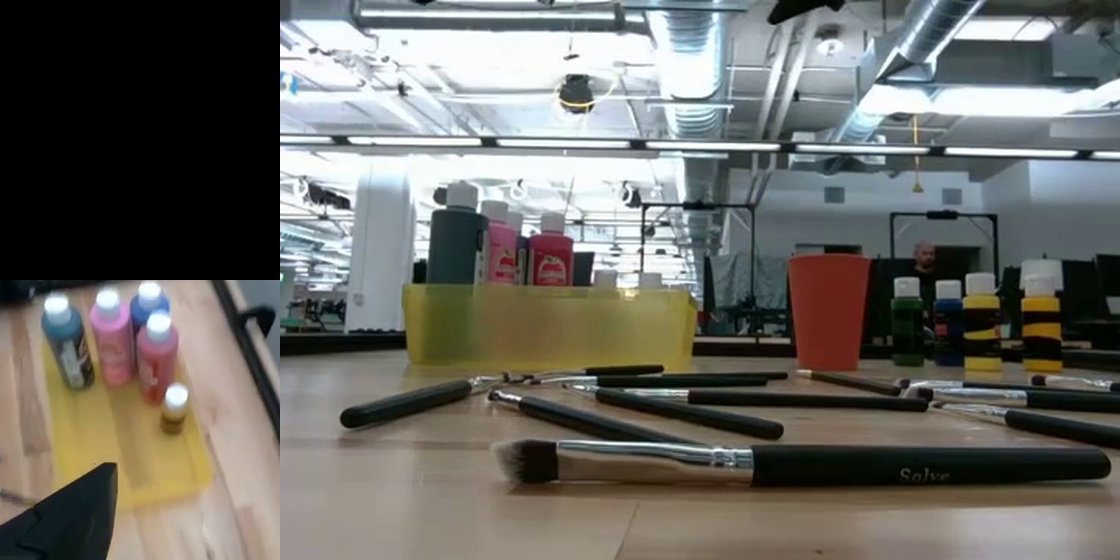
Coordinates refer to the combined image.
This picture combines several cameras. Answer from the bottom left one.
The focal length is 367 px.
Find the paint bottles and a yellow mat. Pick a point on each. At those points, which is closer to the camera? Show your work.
Paint bottles: pixel (109, 336), depth: about 45.2 cm
Yellow mat: pixel (145, 454), depth: about 51.9 cm
Compare the depths: 45.2 < 51.9
Answer: paint bottles
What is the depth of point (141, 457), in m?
0.517
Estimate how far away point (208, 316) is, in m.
0.629
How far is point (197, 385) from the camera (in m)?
0.570
